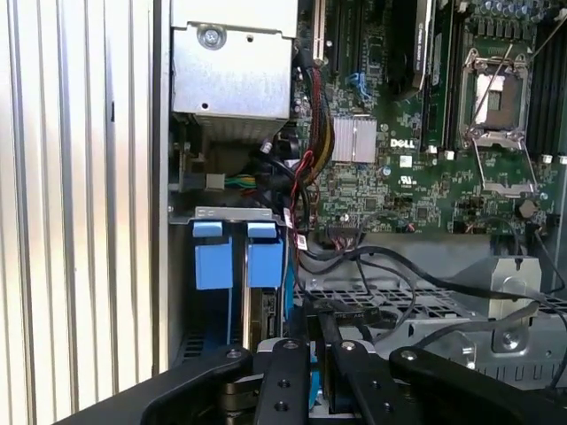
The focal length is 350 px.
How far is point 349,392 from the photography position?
8.7 cm

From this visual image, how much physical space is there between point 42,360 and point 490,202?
19.44 inches

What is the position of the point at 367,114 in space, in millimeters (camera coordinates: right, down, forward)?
(84, -102, 348)

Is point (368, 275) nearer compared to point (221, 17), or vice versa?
point (221, 17)

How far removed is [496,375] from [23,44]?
0.519 meters

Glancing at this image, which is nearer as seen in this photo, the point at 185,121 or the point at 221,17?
the point at 221,17

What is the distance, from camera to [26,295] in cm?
33.7

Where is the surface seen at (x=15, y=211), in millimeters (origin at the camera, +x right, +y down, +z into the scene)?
(-253, -6, 329)

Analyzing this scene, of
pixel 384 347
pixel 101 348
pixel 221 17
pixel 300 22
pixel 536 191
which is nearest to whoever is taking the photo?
pixel 221 17

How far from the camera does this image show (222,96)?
0.615 ft

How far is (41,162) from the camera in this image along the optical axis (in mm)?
328

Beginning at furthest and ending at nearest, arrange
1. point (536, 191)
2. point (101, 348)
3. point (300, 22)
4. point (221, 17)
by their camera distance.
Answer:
point (536, 191) → point (101, 348) → point (300, 22) → point (221, 17)

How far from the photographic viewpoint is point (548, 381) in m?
0.315

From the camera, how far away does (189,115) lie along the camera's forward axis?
7.60 inches

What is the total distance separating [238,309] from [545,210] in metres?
0.369

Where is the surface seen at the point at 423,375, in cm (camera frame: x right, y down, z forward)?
(3.7, 4.2, 9.1)

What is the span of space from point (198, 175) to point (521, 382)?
0.332 metres

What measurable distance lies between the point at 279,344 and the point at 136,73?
12.53 inches

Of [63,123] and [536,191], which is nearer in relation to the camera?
[63,123]

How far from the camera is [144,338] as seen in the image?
0.356m

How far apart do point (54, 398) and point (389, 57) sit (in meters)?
0.470

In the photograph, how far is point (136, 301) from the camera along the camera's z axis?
1.157 feet

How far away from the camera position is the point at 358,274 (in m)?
0.376
